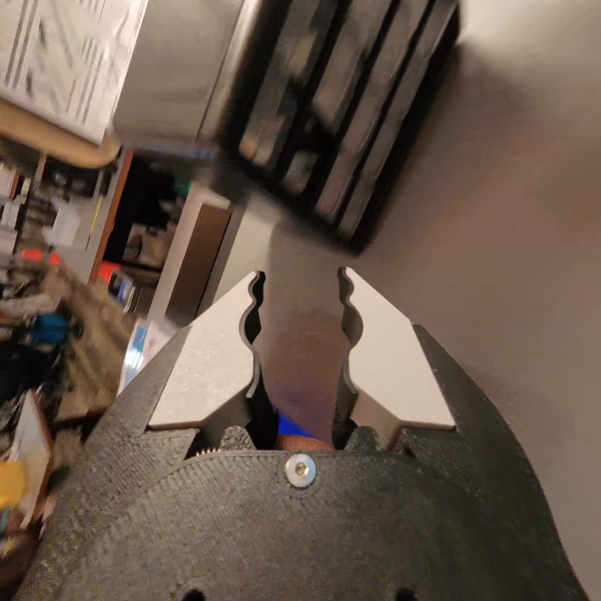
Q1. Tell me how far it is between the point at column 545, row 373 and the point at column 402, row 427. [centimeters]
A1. 22.4 cm.

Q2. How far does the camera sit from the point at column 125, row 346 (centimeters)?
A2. 244.8 cm.

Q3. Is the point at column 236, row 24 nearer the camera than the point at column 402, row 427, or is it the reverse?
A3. The point at column 402, row 427.

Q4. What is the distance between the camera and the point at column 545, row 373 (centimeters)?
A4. 20.3 cm.

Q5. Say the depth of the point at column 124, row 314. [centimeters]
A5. 254.1 cm.

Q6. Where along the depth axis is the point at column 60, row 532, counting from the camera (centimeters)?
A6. 4.6 cm.

